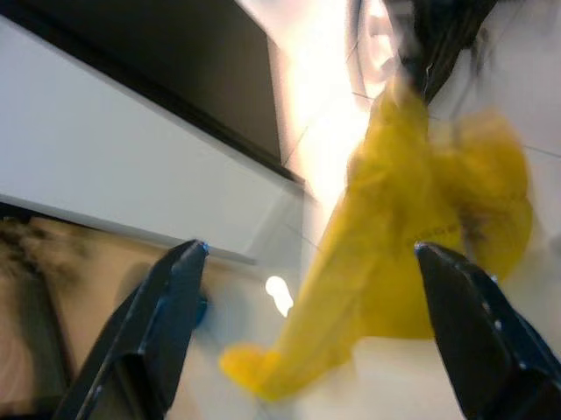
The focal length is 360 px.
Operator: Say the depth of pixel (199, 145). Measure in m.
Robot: 0.986 m
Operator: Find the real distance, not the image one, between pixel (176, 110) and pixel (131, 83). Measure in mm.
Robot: 123 mm
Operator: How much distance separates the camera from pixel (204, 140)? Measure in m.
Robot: 0.988 m
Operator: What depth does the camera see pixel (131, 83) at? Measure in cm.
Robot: 85.0 cm
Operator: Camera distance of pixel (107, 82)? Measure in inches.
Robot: 32.2 in
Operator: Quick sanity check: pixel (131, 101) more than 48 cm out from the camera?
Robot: Yes
